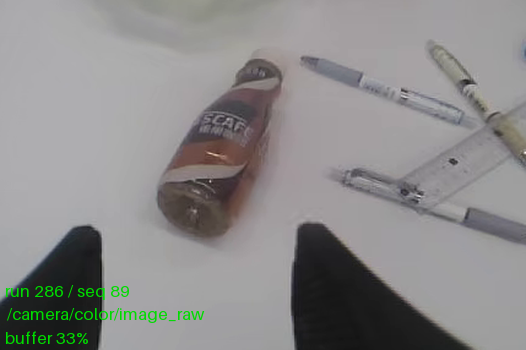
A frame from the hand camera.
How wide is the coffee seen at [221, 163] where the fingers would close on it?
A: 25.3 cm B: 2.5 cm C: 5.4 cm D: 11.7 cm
C

